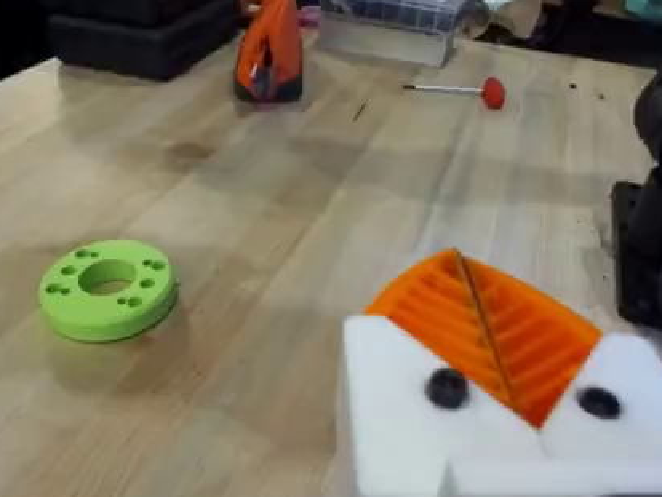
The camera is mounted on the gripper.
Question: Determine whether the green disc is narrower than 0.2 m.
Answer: Yes

